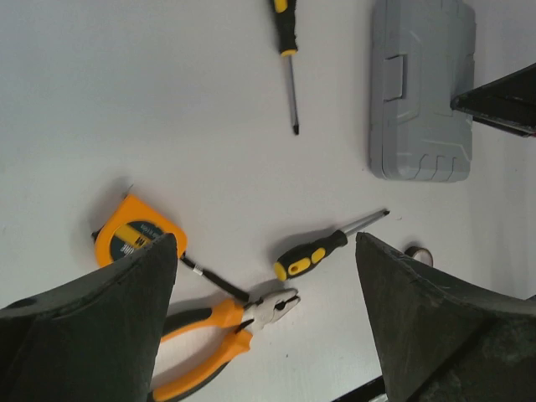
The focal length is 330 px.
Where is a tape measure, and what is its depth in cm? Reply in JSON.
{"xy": [135, 225], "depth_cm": 23.6}
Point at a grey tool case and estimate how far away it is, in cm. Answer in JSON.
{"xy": [423, 38], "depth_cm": 32.0}
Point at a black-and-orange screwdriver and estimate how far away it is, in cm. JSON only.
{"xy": [304, 257], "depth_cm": 29.7}
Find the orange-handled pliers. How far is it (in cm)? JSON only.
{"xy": [248, 318], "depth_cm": 28.3}
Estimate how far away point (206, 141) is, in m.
0.28
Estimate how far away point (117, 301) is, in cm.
9.1
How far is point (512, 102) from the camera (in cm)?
31.2
